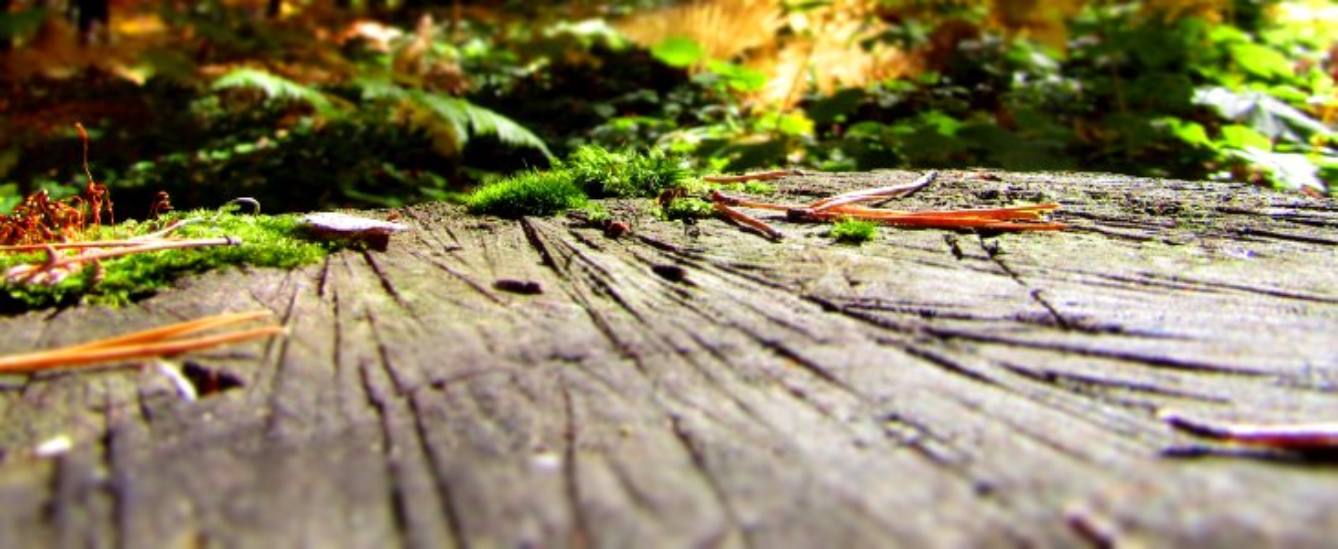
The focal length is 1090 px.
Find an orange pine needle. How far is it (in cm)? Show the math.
Location: (751, 176)
Edges: (701, 180), (802, 172)
Apparent size = sqrt((802 - 701)^2 + (180 - 172)^2) = 101 px
Actual size ≈ 2.3 cm
Distance from the camera = focal length * actual size / apparent size = 1090 * 2.3 / 101 = 24.8 cm
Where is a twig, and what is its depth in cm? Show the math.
Location: (875, 193)
Edges: (809, 207), (938, 176)
Apparent size = sqrt((938 - 809)^2 + (207 - 176)^2) = 133 px
Actual size ≈ 2.8 cm
Distance from the camera = focal length * actual size / apparent size = 1090 * 2.8 / 133 = 22.9 cm
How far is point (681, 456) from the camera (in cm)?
12.4
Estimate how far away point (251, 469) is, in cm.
12.2
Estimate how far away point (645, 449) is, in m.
0.125
